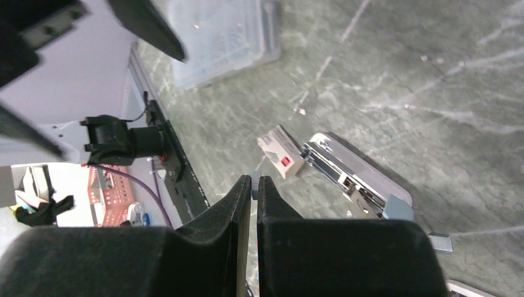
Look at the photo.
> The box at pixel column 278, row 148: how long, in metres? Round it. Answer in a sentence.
The physical length of the box at pixel column 278, row 148 comes to roughly 0.05 meters.
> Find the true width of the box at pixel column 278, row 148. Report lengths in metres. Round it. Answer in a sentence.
The span of the box at pixel column 278, row 148 from edge to edge is 0.03 meters.
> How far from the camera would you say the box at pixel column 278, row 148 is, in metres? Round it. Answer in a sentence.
Along the camera's viewing axis, the box at pixel column 278, row 148 is 0.29 meters out.
